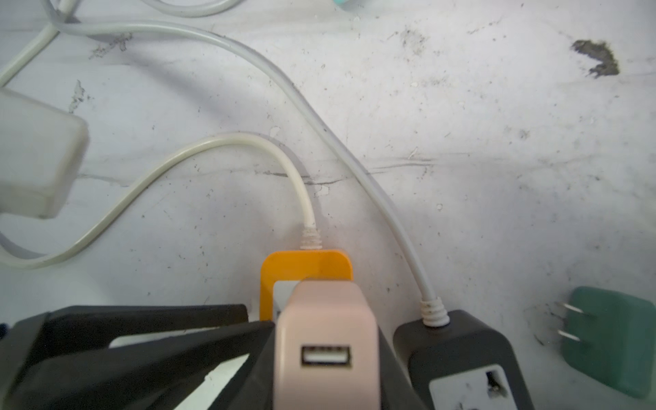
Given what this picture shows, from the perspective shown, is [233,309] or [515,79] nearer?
[233,309]

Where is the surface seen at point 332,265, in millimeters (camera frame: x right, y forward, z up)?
(4, 119, -33)

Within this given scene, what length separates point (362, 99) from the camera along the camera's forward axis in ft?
0.55

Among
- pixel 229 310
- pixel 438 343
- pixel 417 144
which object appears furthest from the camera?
pixel 417 144

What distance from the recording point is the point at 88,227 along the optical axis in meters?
0.17

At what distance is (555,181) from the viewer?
0.14 metres

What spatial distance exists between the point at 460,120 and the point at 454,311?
0.12 metres

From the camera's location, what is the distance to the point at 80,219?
17.4 centimetres

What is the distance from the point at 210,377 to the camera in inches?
5.68

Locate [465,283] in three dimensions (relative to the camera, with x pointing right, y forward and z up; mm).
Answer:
(85, 139, -48)

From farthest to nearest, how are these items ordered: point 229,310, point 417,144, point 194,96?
point 194,96
point 417,144
point 229,310

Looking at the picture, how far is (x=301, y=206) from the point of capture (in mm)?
158

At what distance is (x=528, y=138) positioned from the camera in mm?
151

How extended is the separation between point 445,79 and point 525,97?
53 millimetres

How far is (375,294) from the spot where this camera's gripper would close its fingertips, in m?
0.06

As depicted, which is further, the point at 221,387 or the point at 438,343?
the point at 221,387

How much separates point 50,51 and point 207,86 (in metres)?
0.16

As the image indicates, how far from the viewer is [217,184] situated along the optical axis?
167 mm

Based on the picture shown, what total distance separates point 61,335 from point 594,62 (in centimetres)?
32.2

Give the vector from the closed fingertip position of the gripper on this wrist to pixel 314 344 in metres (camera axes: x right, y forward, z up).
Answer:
(-0.001, -0.039, 0.017)

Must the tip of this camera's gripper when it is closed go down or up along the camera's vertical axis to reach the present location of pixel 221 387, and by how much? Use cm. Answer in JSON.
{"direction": "down", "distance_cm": 5.9}

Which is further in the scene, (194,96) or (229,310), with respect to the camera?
(194,96)

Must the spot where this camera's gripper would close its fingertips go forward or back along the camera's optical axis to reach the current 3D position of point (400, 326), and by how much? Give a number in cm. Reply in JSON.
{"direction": "forward", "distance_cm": 4.1}

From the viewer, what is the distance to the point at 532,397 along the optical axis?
0.13 metres

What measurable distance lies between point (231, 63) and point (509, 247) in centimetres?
23.2

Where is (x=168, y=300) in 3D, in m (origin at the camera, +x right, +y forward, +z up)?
(-0.105, 0.156, -0.064)

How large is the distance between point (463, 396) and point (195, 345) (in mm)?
115
